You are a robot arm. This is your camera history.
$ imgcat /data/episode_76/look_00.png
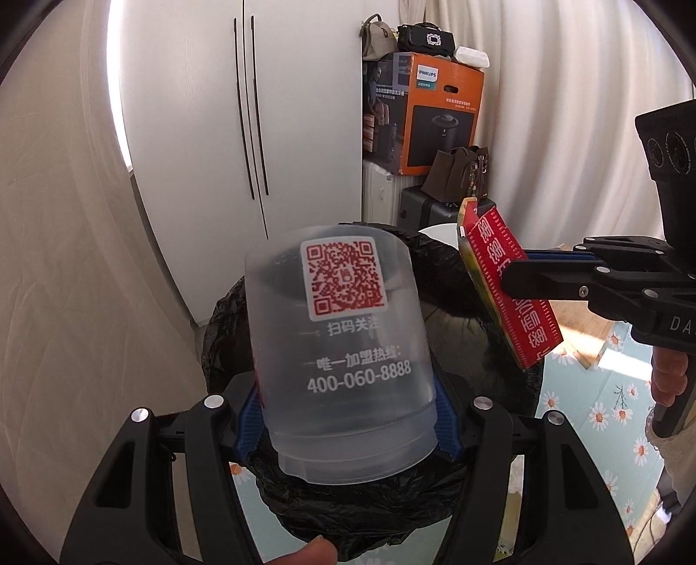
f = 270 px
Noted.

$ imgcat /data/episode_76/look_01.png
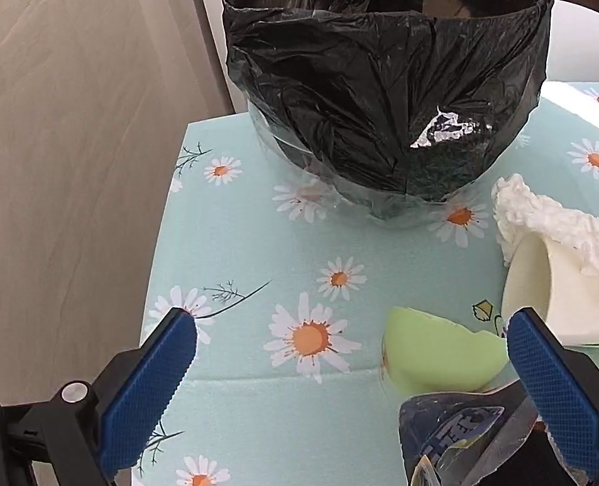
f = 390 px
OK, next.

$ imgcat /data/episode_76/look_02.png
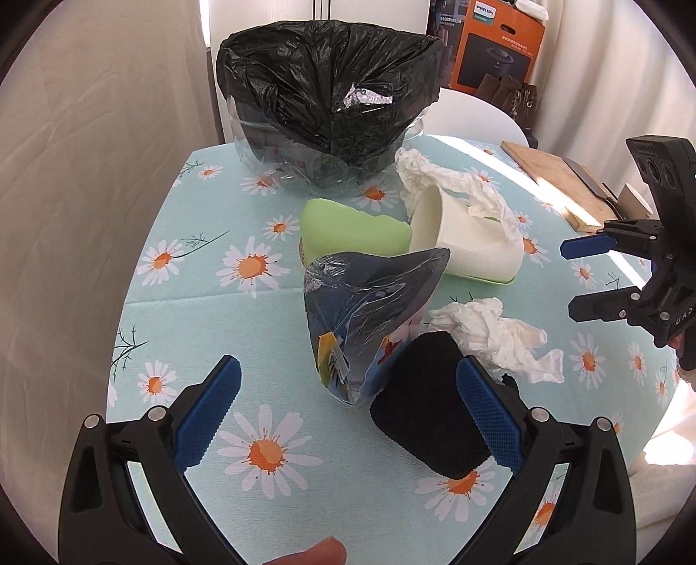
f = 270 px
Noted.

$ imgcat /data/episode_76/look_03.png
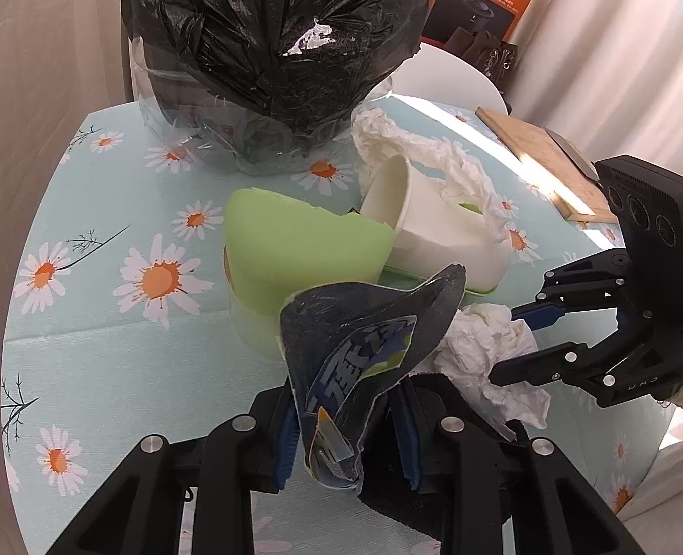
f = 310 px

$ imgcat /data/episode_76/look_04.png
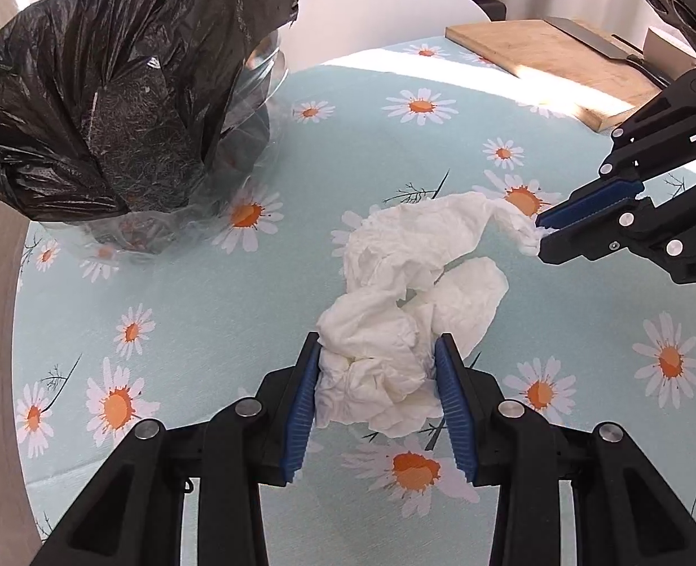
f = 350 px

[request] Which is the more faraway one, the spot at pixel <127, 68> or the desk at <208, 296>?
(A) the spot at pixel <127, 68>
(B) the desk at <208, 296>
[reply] B
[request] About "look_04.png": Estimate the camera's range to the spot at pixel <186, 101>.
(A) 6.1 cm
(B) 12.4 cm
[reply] B
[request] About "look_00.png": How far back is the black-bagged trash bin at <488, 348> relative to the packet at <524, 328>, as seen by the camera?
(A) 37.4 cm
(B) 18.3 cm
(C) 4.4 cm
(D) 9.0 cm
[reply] D
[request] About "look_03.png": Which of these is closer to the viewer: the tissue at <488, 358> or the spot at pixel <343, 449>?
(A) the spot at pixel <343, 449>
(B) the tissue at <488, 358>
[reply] A
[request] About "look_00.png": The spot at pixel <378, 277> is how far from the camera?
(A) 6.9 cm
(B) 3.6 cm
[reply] A
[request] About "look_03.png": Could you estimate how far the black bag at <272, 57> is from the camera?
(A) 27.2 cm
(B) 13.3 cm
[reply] B
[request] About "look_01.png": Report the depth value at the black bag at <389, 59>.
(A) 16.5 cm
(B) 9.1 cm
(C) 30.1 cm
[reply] A
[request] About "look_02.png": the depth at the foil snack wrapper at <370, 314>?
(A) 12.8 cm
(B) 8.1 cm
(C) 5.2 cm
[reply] A
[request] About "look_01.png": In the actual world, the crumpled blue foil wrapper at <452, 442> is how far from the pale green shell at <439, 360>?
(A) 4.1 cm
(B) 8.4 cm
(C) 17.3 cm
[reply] A
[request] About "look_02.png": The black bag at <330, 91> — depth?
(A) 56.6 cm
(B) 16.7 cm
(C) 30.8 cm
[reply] B
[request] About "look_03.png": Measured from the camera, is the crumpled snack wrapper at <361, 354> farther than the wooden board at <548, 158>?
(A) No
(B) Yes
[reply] A
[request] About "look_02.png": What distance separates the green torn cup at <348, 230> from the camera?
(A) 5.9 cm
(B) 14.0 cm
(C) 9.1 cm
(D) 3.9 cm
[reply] B
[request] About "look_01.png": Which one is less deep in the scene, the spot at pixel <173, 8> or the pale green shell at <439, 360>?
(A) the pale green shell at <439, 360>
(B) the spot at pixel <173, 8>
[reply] A
